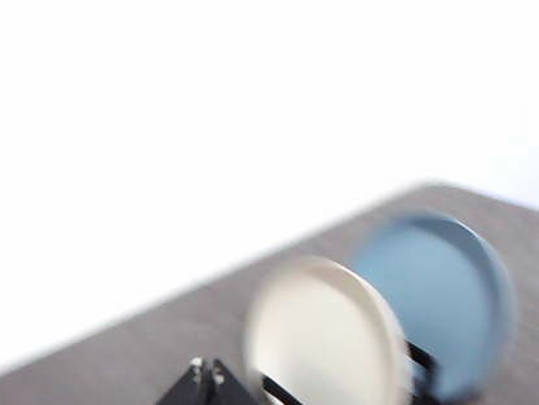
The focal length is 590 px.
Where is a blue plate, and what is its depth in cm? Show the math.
Pixel: (443, 280)
Edge pixels: (399, 218), (491, 369)
Apparent span = sqrt((491 - 399)^2 + (369 - 218)^2) = 177 px
Actual span ≈ 19.2 cm
Depth = focal length * actual span / apparent span = 590 * 19.2 / 177 = 64.0 cm
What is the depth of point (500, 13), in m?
1.08
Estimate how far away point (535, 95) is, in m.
1.26
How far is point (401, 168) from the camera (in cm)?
111.5
